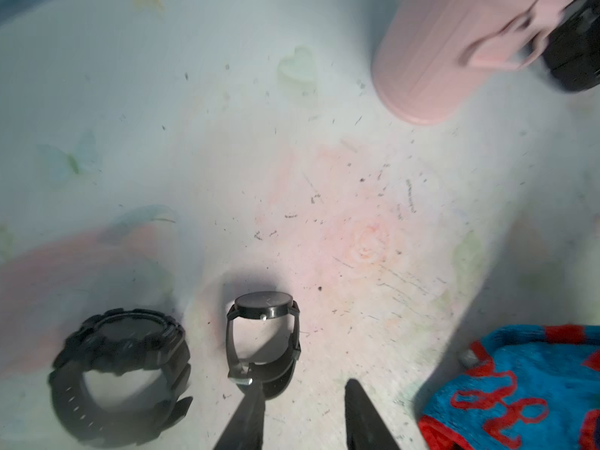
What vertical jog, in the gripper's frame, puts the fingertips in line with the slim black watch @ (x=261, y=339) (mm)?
The gripper should go 57mm down.
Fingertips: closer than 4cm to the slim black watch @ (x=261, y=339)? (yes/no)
no
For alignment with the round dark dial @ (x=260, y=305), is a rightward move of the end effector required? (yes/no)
no
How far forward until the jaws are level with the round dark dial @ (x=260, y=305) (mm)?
That'd be 60mm.
